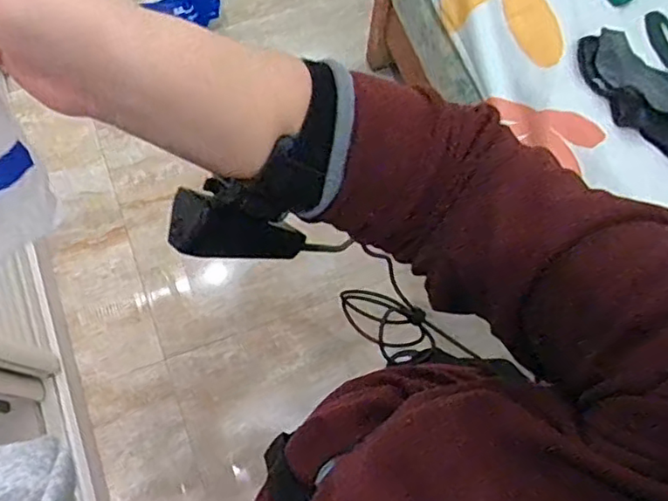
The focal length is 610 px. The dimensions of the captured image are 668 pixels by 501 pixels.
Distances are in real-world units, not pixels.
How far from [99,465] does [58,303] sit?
0.382m

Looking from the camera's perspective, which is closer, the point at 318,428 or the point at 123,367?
the point at 318,428

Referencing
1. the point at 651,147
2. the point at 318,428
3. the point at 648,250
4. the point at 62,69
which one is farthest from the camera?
the point at 651,147

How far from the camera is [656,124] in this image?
907 mm

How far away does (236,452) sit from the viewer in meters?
1.312

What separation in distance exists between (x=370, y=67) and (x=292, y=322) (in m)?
0.703

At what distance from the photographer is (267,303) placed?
1462mm

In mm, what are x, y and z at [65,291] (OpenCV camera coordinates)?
(-630, 98, 1408)

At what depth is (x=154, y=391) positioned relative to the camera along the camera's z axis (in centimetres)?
136.3

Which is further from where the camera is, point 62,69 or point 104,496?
point 104,496

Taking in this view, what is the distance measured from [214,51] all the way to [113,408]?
4.131 ft

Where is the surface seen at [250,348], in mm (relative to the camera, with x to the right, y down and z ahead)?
(-194, 226, 1400)

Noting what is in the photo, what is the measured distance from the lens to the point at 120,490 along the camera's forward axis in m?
1.292

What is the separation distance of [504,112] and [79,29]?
2.787 feet

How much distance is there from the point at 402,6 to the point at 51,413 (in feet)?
3.554

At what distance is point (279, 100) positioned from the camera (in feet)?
0.864

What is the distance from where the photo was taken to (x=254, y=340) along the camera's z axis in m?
1.409

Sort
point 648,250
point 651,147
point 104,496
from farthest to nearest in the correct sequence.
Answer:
point 104,496 → point 651,147 → point 648,250

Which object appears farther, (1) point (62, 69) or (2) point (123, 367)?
(2) point (123, 367)

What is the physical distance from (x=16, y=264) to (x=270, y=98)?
112.9cm

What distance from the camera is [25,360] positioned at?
1131mm

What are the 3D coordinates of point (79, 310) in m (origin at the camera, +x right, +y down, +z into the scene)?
(-0.595, 0.140, 1.403)

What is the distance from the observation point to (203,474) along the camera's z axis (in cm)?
129.8
